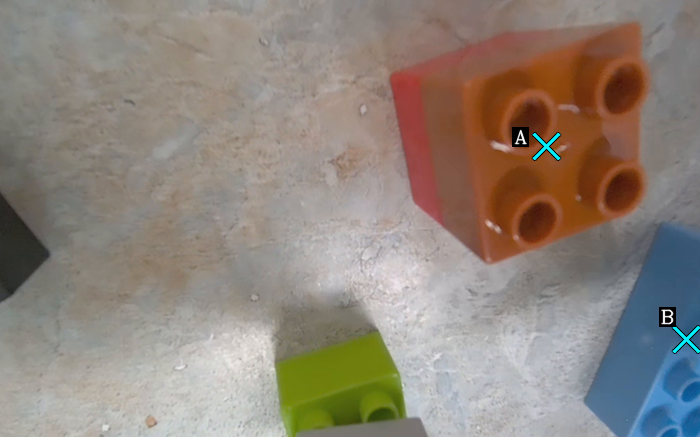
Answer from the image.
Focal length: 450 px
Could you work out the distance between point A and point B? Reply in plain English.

They're about 8.9 cm apart.

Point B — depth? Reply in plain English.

12.7 cm or so.

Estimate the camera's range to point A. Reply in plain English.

Around 7.8 cm.

